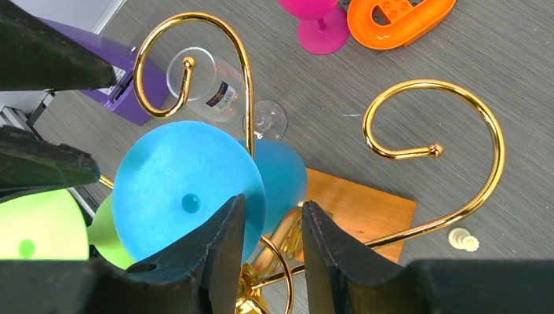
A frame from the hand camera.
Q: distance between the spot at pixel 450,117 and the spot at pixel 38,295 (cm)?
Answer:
Estimated: 47.4 cm.
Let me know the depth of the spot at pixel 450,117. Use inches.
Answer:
Approximately 17.0 in.
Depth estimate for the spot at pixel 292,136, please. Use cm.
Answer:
The camera is 48.5 cm from the spot at pixel 292,136.
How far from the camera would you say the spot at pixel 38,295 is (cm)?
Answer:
Somewhere near 3.2 cm.
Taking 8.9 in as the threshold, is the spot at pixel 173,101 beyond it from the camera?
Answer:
Yep.
